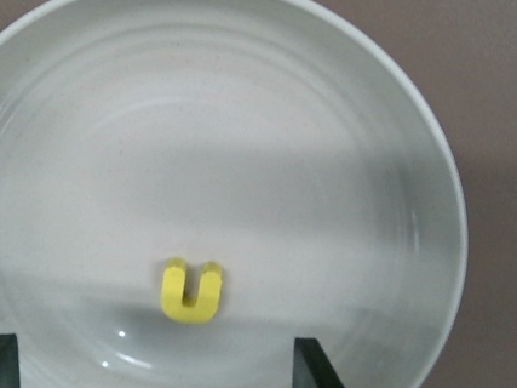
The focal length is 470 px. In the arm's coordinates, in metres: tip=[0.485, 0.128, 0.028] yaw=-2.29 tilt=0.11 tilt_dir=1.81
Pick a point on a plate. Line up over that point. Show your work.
Plate: at (202, 118)
Spot straight below the gripper: (166, 316)
Offset right in the picture ≈ 0.015 m
Offset up in the picture ≈ 0.077 m
Picture right, in the arm's axes = (cos(yaw), sin(yaw)) = (cos(-2.29), sin(-2.29)) = (-0.659, -0.752)
Picture up, in the arm's axes = (-sin(yaw), cos(yaw)) = (0.752, -0.659)
Move = offset right × picture right + offset up × picture up = 0.015 × (-0.659, -0.752) + 0.077 × (0.752, -0.659) = (0.048, -0.062) m
Goal = tip + move = (0.485, 0.128) + (0.048, -0.062) = (0.533, 0.066) m
Length of the move = √(0.048² + (-0.062)²) = 0.078 m
Lined up before moving (within 0.02 m)? 0.078 ≥ 0.02, so no
